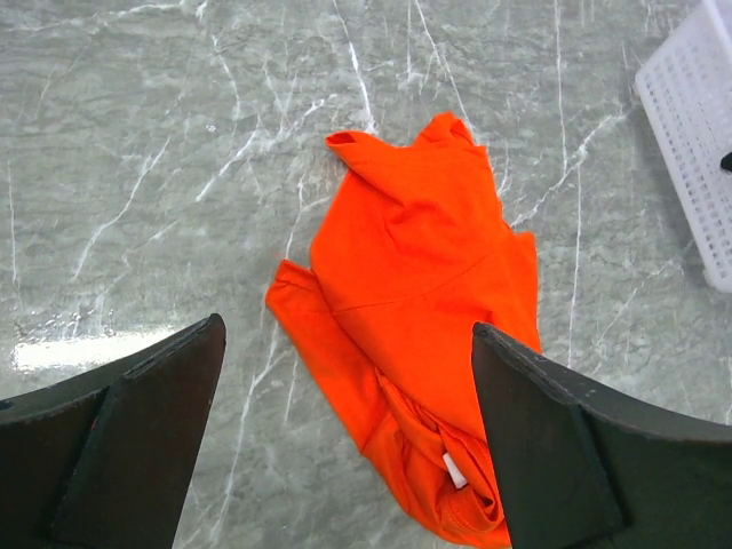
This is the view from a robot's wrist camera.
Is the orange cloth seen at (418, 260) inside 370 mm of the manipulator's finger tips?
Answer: yes
